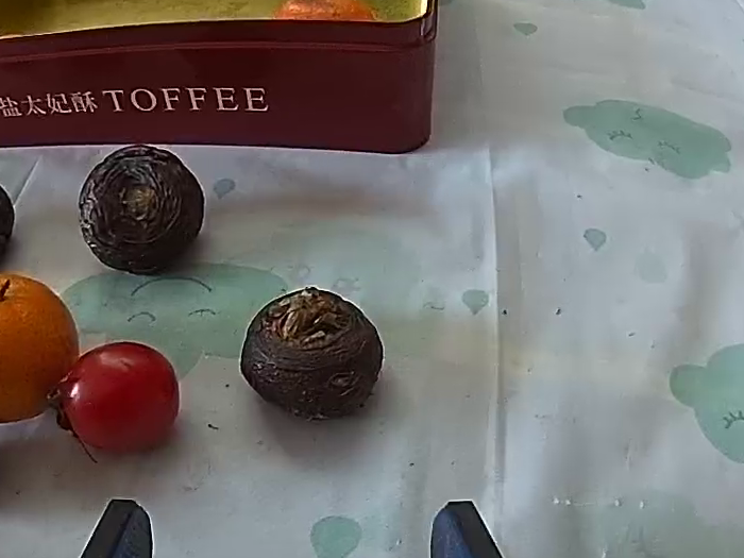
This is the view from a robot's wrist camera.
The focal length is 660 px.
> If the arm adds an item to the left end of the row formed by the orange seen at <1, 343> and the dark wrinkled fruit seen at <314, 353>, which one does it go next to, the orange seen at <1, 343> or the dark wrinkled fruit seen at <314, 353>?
The orange.
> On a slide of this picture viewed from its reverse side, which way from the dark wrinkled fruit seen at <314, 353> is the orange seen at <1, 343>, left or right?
Right.
